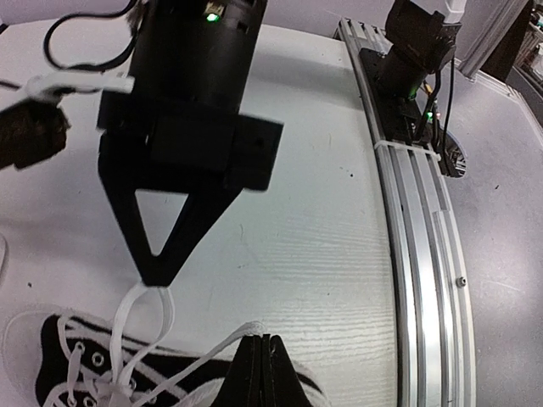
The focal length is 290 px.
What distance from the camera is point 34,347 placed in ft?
0.45

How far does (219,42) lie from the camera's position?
102 mm

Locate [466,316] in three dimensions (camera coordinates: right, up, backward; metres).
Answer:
(0.208, -0.122, -0.230)

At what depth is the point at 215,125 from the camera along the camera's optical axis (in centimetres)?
9.3

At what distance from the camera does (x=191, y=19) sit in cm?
9.6

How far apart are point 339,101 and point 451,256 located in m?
0.24

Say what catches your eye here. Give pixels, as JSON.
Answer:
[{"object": "lace strand", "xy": [230, 339]}]

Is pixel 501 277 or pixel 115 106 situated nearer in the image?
pixel 115 106

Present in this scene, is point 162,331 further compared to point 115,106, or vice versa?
point 162,331

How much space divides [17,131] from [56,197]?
0.18 metres

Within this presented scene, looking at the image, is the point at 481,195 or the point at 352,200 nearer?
the point at 352,200

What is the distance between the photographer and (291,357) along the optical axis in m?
0.20

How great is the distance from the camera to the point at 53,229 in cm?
21.9

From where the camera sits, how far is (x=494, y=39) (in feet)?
1.28

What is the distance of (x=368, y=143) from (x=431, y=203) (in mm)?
105

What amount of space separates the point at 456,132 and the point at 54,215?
0.53 m

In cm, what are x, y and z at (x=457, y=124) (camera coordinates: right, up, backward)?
(31.4, 12.0, -38.5)

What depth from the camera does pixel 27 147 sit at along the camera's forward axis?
9.2 cm
